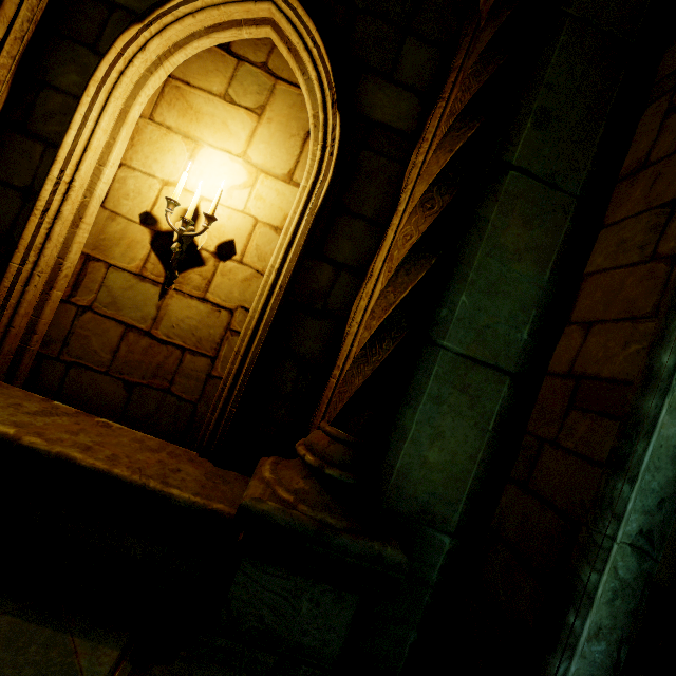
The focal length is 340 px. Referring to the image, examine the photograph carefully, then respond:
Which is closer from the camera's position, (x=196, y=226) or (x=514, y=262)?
(x=514, y=262)

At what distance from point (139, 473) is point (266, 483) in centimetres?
84

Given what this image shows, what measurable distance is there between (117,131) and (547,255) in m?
3.68

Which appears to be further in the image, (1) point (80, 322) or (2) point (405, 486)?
(1) point (80, 322)

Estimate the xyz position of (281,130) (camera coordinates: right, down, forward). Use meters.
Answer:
(-0.52, -1.92, 3.13)

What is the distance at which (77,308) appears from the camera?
9.77 ft

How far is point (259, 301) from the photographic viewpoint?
9.89 feet

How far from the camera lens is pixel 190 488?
2.33 m

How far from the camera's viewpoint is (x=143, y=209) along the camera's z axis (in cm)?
303

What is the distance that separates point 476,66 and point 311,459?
10.8 feet

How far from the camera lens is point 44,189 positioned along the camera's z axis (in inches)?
107

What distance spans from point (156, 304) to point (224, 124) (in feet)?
5.77

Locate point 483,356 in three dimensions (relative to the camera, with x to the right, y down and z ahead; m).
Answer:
(1.04, 0.13, 2.42)

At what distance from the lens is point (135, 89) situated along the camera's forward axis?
2957 mm

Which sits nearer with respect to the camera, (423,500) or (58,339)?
(423,500)

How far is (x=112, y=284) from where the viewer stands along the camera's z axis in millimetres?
3012

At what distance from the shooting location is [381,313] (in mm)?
2602

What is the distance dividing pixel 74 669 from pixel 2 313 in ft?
8.29

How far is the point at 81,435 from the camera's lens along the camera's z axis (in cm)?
246

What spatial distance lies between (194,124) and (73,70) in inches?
38.4

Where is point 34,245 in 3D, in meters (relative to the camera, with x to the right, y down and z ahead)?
(-2.47, -0.75, 2.75)
